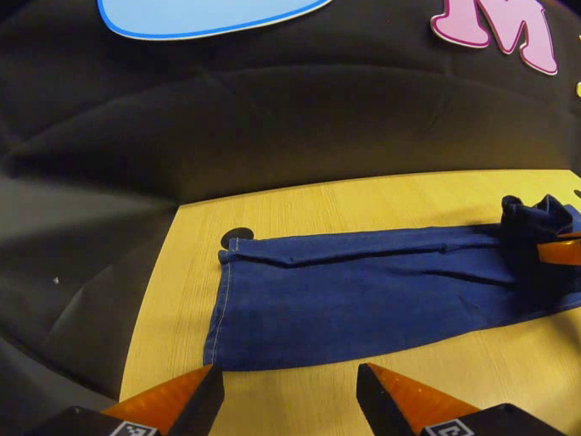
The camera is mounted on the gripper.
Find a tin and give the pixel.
There isn't a tin in this view.
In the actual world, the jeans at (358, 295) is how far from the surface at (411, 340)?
around 8.2 cm
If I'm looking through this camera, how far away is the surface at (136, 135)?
around 29.3 cm
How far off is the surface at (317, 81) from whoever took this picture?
around 27.6 cm
